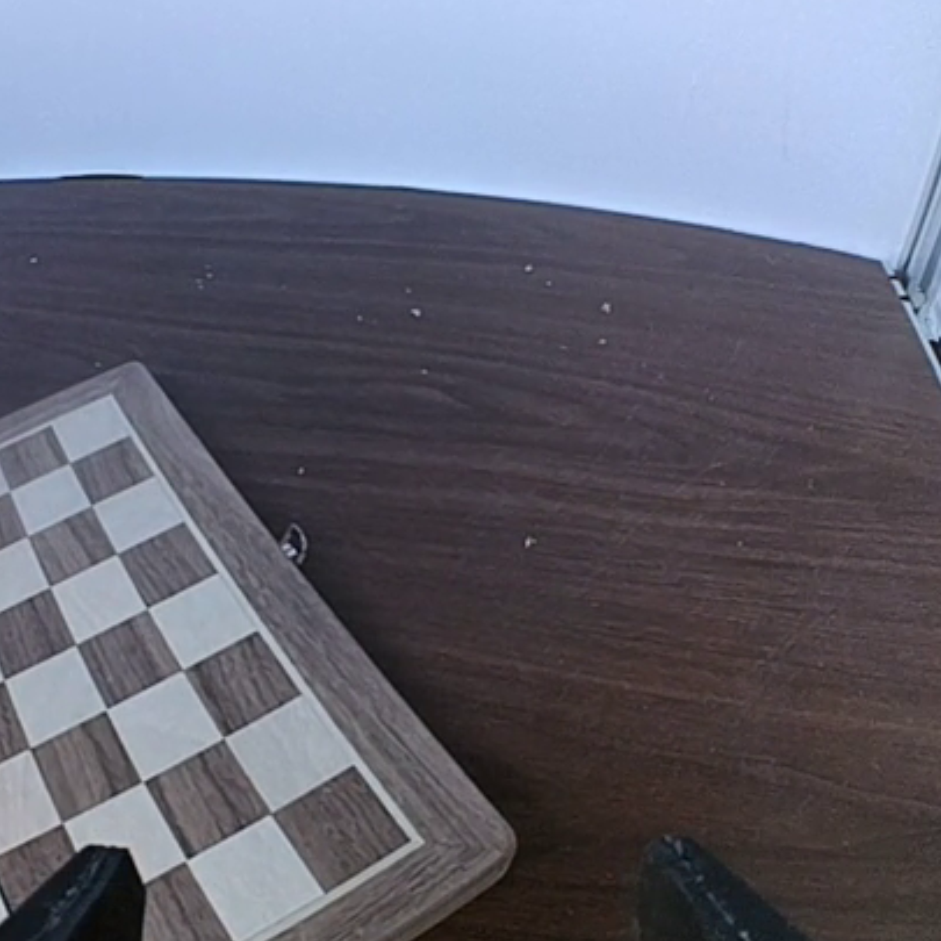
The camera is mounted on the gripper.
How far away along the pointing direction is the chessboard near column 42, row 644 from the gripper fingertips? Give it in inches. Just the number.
6.1

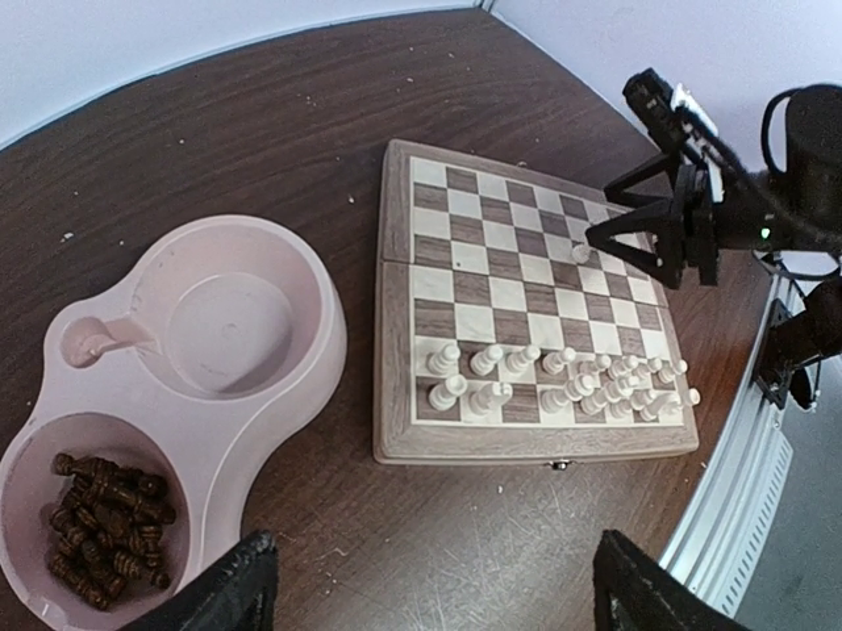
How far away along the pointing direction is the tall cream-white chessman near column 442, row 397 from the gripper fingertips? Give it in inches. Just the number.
7.0

